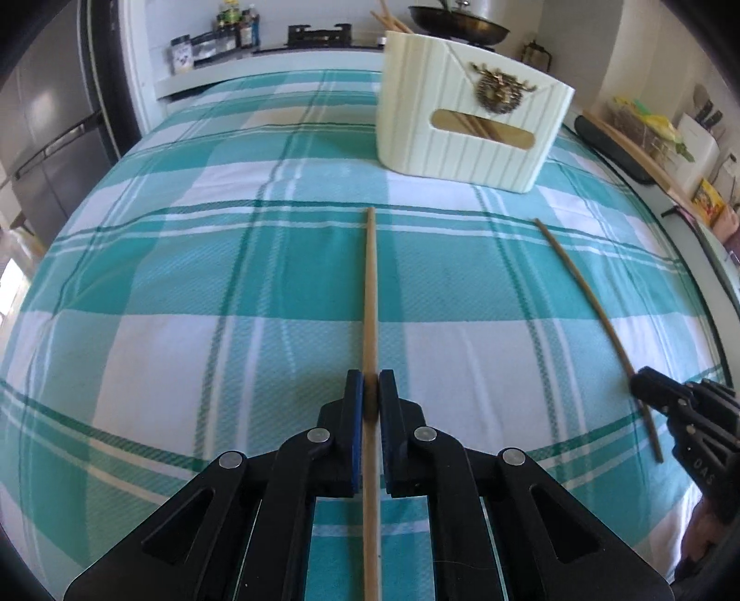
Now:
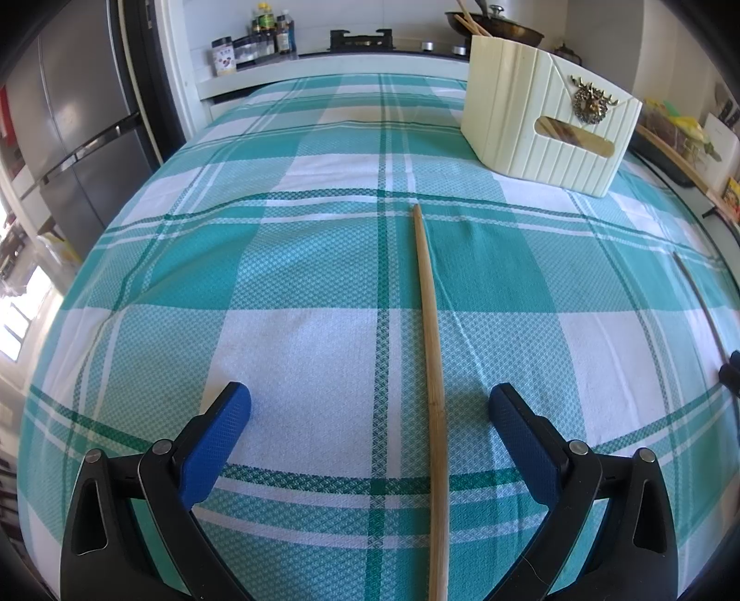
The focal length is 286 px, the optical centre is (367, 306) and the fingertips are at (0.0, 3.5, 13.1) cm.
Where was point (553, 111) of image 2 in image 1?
[452, 102]
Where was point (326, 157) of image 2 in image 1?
[230, 167]
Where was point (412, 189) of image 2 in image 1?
[289, 197]
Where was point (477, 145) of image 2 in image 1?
[378, 143]
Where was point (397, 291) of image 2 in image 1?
[238, 299]
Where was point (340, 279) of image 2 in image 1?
[199, 289]
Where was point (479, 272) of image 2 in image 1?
[323, 279]
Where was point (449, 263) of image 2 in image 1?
[295, 271]
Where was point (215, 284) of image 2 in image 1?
[117, 293]
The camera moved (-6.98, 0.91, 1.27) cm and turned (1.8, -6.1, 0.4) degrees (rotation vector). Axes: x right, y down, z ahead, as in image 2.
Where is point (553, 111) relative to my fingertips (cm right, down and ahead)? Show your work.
Same point in image 1: (452, 102)
Lens distortion: too large to triangulate
Depth ≈ 15.3 cm
Right of the camera ≈ 15.0 cm
Down from the camera ≈ -15.7 cm
From the fingertips = (right, down, depth) - fingertips = (15.0, -15.7, 15.3) - (0.0, 3.5, 13.1) = (15.0, -19.2, 2.2) cm
Between the fingers? no
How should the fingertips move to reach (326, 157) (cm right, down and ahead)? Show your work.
Same point in image 1: (230, 167)
Lens distortion: too large to triangulate
Depth ≈ 22.7 cm
Right of the camera ≈ -3.6 cm
Down from the camera ≈ -13.1 cm
From the fingertips = (right, down, depth) - fingertips = (-3.6, -13.1, 22.7) - (0.0, 3.5, 13.1) = (-3.6, -16.6, 9.6) cm
Between the fingers? no
